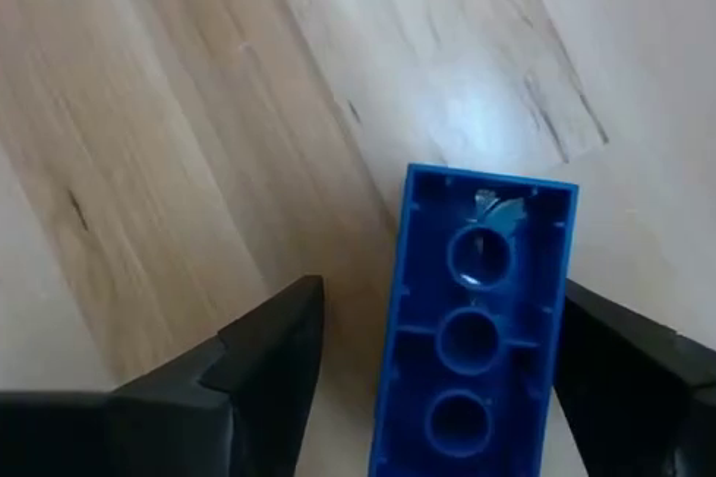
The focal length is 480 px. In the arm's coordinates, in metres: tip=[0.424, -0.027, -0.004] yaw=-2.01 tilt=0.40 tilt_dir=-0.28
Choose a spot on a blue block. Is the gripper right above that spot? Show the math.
Blue block: at (486, 223)
Going straight down, the gripper lands at: (429, 297)
Error right in the image ≈ 0.009 m
Error up in the image ≈ 0.016 m
Image right, in the arm's axes = (cos(yaw), sin(yaw)) = (cos(-2.01), sin(-2.01)) = (-0.425, -0.905)
Image up, in the arm's axes = (-sin(yaw), cos(yaw)) = (0.905, -0.425)
Move = error right * image right + error up * image up = 0.009 * (-0.425, -0.905) + 0.016 * (0.905, -0.425) = (0.011, -0.015) m
Goal = tip + move = (0.424, -0.027) + (0.011, -0.015) = (0.435, -0.042) m
Length of the move = sqrt(0.011^2 + (-0.015)^2) = 0.019 m
Lined up (within 0.02 m)? 0.019 < 0.02, so yes
